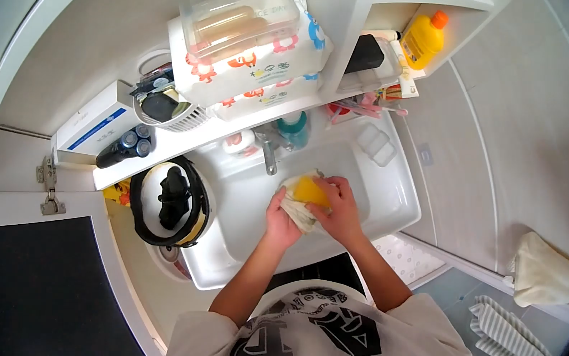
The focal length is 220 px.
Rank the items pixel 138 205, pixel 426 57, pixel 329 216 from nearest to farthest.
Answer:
pixel 426 57
pixel 329 216
pixel 138 205

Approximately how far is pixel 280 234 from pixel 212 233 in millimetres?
329

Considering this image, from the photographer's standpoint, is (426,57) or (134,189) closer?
(426,57)

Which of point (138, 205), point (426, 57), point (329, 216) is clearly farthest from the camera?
point (138, 205)

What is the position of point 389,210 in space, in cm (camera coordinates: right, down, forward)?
(35.1, 11.3, 67.7)

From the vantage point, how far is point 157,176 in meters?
0.56

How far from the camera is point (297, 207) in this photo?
0.48 m

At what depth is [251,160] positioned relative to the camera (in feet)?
2.33

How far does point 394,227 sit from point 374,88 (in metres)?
0.52

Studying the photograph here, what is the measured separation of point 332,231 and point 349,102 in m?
0.33

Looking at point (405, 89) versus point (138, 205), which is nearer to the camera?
point (405, 89)

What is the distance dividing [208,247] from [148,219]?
9.40 inches

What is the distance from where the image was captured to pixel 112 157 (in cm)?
32.5

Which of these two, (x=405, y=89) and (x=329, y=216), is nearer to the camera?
(x=405, y=89)

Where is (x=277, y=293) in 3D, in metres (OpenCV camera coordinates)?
(-0.016, 0.317, 0.551)

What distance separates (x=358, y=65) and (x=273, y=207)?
327 mm

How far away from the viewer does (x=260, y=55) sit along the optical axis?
0.583 feet

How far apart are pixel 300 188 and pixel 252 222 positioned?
0.33m

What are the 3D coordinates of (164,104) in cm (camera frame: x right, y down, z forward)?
(-17.9, -10.8, 28.4)

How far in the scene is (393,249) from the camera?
145.7 cm

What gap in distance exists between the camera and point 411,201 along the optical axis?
65.1cm

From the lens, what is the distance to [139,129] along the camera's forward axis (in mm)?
311

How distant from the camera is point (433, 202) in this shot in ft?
1.90
